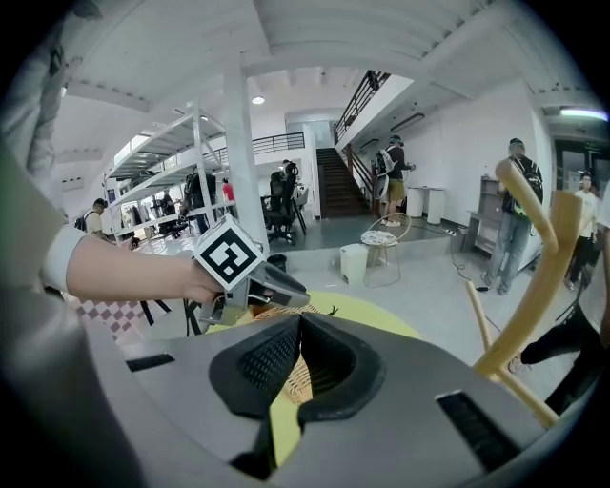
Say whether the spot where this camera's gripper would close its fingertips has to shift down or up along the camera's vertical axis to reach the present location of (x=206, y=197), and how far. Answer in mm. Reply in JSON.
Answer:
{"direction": "up", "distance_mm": 420}

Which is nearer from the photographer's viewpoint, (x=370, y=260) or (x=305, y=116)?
(x=370, y=260)

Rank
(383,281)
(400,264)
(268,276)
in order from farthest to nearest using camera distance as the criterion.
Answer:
(400,264), (383,281), (268,276)

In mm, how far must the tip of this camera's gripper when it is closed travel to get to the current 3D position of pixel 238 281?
96

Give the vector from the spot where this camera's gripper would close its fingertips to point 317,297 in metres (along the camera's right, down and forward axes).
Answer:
(0.053, 0.140, 0.368)

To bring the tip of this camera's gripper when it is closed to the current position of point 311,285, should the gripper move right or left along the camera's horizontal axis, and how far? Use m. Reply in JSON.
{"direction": "right", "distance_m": 0.088}

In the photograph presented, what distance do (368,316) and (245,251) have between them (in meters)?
0.387

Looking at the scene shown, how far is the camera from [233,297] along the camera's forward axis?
169 millimetres

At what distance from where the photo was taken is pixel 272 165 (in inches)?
237.80

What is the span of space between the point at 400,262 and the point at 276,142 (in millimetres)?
6598

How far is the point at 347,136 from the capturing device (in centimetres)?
415.9

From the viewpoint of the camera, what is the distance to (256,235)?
5.495 feet

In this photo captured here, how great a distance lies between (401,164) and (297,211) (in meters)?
1.976

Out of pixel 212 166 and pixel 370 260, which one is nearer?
pixel 212 166

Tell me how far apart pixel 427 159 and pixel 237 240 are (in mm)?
4084

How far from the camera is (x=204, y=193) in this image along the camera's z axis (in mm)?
1024

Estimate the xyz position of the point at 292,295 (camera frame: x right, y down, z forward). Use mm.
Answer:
(-20, 88, 224)

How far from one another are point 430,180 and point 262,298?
156.22 inches

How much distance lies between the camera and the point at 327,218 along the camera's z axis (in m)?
3.442

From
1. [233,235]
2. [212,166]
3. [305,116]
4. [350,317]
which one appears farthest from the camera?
[305,116]

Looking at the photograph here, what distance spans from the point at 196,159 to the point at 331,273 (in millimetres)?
1908

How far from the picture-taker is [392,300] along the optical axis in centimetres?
126.4

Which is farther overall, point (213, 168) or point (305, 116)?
point (305, 116)

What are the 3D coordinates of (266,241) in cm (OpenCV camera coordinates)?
(-50.7, -0.1, 188.4)

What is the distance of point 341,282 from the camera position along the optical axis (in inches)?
65.57

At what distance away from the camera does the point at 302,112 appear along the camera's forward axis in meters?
5.177

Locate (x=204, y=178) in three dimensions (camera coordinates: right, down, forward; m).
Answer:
(-0.828, -0.522, 0.998)
